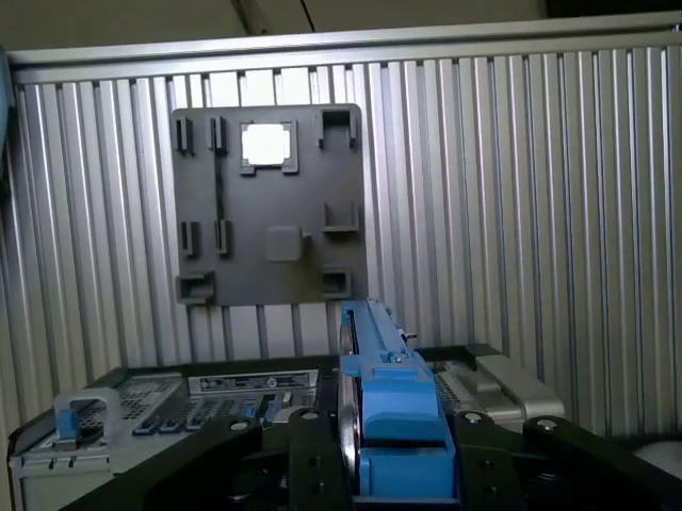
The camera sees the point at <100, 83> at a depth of 45.6 centimetres.
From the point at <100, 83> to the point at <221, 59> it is 13.4 centimetres.
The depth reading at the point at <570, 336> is 48.4 centimetres.
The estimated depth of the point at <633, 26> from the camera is 47.6 centimetres.
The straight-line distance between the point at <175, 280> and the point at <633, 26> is 57.9 centimetres.
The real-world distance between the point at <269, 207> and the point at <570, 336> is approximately 37.4 centimetres.
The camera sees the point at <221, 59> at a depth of 46.2 centimetres.
